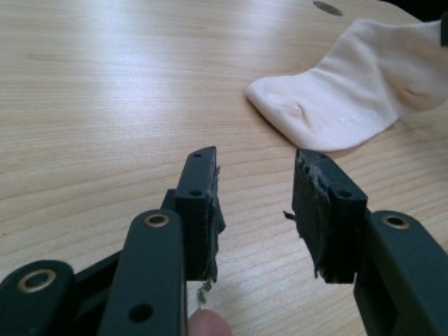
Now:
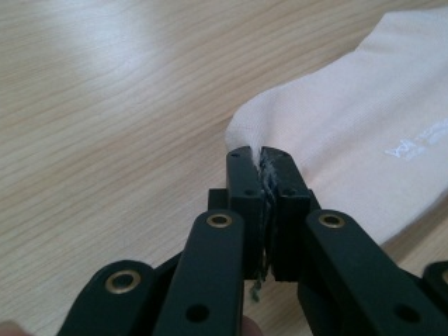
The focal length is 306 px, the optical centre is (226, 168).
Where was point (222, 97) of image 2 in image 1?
[390, 199]
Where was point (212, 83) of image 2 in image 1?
[378, 183]
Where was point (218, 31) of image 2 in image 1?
[369, 138]
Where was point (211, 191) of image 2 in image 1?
on the gripper
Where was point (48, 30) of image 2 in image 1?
[230, 91]
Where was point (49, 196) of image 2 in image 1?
[263, 249]
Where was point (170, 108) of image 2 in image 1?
hidden
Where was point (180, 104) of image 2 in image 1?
hidden
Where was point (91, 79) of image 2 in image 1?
[276, 147]
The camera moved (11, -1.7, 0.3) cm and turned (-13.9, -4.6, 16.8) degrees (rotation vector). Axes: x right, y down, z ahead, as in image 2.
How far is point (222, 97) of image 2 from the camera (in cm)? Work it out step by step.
Same point in image 1: (390, 199)
Lens distortion: small
With the camera's turn undone = (390, 199) rotated by (13.9, 4.6, -16.8) degrees = (418, 69)
Parallax in x = 418 - 222 = 196 px
Pixels from centre = 418 - 226 = 192 px
Depth = (focal length × move right - pixels from centre × move ahead) / parallax = (306 × 11 - 192 × 0.3) / 196 = (3366 - 57.6) / 196 = 3308.4 / 196 = 16.9 cm
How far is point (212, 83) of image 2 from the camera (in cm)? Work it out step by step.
Same point in image 1: (378, 183)
Lens distortion: small
With the camera's turn undone = (378, 183) rotated by (13.9, 4.6, -16.8) degrees = (402, 55)
Parallax in x = 402 - 212 = 190 px
Pixels from centre = 402 - 226 = 176 px
Depth = (focal length × move right - pixels from centre × move ahead) / parallax = (306 × 11 - 176 × 0.3) / 190 = (3366 - 52.8) / 190 = 3313.2 / 190 = 17.4 cm
